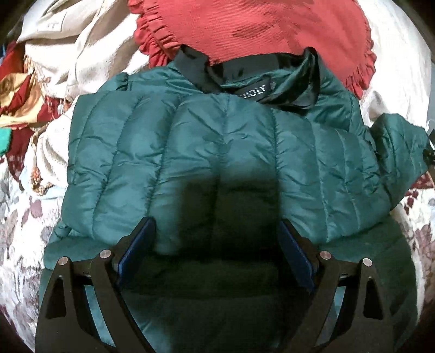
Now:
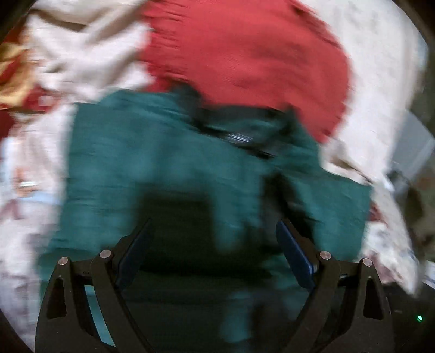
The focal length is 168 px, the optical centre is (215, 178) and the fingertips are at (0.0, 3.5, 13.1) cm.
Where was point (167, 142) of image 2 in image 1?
[168, 109]
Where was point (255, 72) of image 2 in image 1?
[253, 19]
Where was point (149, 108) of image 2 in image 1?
[150, 83]
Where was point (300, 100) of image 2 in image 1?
[316, 44]
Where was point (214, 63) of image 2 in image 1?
[202, 21]
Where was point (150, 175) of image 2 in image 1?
[156, 147]
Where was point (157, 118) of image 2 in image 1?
[158, 89]
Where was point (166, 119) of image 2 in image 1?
[168, 89]
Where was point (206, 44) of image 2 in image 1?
[187, 6]
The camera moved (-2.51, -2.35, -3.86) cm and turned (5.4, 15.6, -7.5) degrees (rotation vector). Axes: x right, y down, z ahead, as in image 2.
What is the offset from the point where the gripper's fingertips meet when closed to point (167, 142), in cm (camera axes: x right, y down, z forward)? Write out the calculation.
Same point in image 1: (168, 109)
Lens distortion: small
With the camera's turn undone = (168, 109) rotated by (-5.4, -15.6, 7.5) degrees = (126, 111)
Shift in x = 126 - 167 = -41 px
Pixels from centre = 126 - 215 = -89 px
Depth = (focal length × move right - pixels from centre × move ahead) / shift = (168 × (-2.51) - (-89) × (-3.86)) / (-41) = (-421.68 - 343.54) / (-41) = -765.22 / (-41) = 18.7 cm
Right of the camera ≈ -5.6 cm
Down from the camera ≈ -4.1 cm
From the fingertips = (right, down, depth) - fingertips = (-5.6, -4.1, 18.7) - (0.0, 3.5, 13.1) = (-5.6, -7.6, 5.6) cm
Would closing now pinch that exact spot? no
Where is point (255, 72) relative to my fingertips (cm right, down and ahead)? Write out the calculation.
Same point in image 1: (253, 19)
Lens distortion: too large to triangulate
Estimated depth ≈ 18.8 cm
Right of the camera ≈ 5.3 cm
Down from the camera ≈ -14.1 cm
From the fingertips = (right, down, depth) - fingertips = (5.3, -14.1, 18.8) - (0.0, 3.5, 13.1) = (5.3, -17.6, 5.7) cm
Would closing now pinch that exact spot? no
